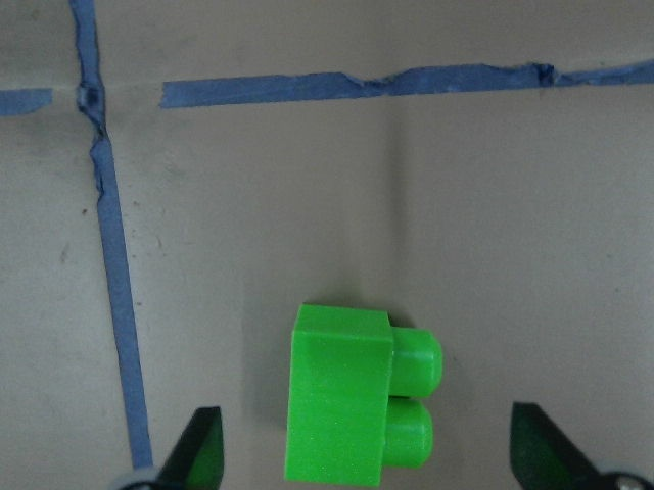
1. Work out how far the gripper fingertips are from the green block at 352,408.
1.9cm
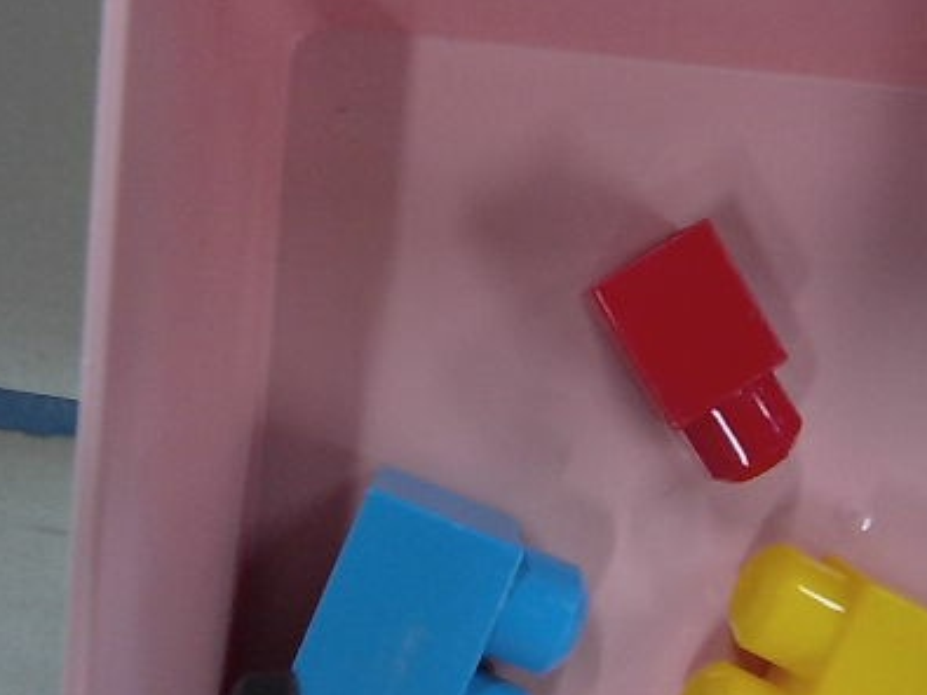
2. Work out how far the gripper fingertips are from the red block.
12.2cm
